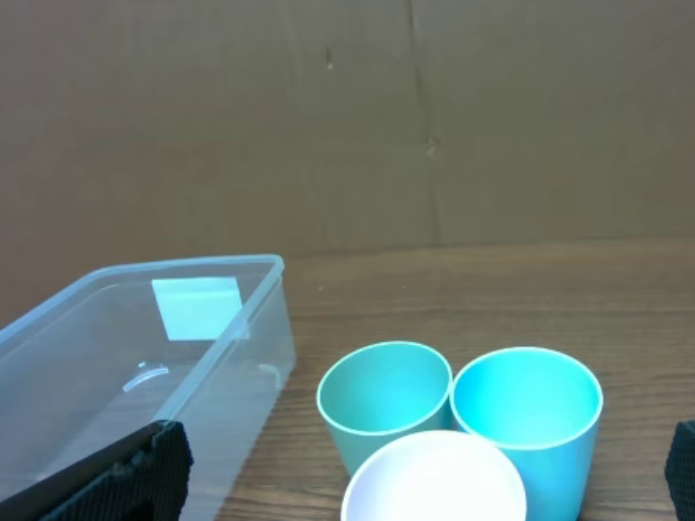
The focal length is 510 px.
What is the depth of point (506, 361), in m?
0.291
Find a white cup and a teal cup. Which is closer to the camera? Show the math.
White cup: at (434, 495), depth ≈ 22.2 cm
Teal cup: at (527, 400), depth ≈ 29.6 cm
Depths: 22.2 < 29.6
Closer to the camera: white cup
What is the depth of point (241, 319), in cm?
34.2
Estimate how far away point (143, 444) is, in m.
0.082
